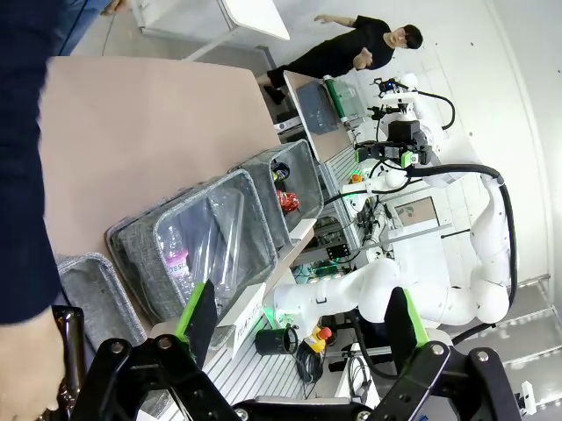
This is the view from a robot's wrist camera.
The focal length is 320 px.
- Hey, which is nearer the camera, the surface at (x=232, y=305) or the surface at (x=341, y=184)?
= surface at (x=232, y=305)
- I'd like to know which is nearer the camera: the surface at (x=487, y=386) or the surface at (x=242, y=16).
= surface at (x=487, y=386)
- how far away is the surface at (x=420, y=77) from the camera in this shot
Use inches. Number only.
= 112.0
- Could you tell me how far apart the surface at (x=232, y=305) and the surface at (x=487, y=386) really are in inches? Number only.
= 21.6
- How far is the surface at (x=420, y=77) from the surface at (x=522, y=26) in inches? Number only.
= 54.6
